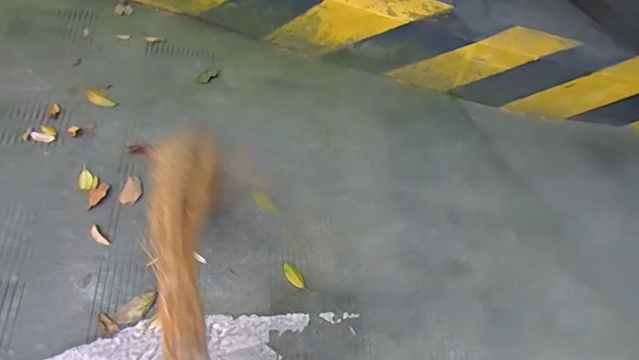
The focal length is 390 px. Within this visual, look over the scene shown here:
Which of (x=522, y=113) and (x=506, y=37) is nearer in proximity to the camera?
(x=506, y=37)

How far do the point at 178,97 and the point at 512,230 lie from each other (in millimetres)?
1448

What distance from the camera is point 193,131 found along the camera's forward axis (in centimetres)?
142.3

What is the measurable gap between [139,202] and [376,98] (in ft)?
3.705

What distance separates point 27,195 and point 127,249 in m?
0.342

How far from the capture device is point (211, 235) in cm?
130.0

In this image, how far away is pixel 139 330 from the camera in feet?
3.710

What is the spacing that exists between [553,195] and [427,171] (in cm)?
51.5

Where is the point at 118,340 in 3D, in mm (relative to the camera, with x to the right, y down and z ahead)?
(-563, 448, 1105)

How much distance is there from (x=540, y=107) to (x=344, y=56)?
3.377 ft

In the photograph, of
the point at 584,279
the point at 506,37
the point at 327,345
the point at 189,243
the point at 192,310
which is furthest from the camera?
the point at 506,37

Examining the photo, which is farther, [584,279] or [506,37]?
[506,37]

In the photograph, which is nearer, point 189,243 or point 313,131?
point 189,243

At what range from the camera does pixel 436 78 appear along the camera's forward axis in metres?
1.917

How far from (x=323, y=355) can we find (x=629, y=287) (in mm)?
1229

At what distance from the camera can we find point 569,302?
1.474 metres

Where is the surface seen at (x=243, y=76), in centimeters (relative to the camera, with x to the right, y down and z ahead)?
(-33.5, -45.5, 173.0)

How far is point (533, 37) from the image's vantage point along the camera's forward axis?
6.009 ft

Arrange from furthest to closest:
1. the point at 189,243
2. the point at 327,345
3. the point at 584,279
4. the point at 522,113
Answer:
the point at 522,113, the point at 584,279, the point at 327,345, the point at 189,243

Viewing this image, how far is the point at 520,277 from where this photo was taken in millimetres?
1497

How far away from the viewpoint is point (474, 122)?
185.8 cm

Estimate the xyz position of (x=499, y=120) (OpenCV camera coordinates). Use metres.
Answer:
(0.853, -0.283, 1.872)

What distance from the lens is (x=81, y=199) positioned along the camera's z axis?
1.264 m
